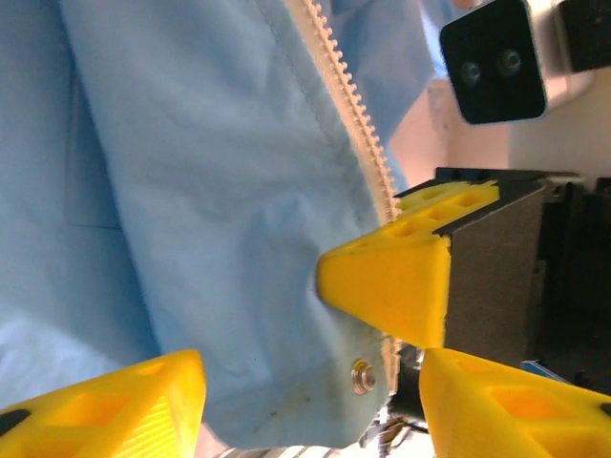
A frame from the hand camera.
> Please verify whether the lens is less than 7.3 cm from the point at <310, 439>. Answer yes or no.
No.
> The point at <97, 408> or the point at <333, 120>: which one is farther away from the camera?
The point at <333, 120>.
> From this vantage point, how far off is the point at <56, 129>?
14.5 cm.
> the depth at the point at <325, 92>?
11.7 cm.
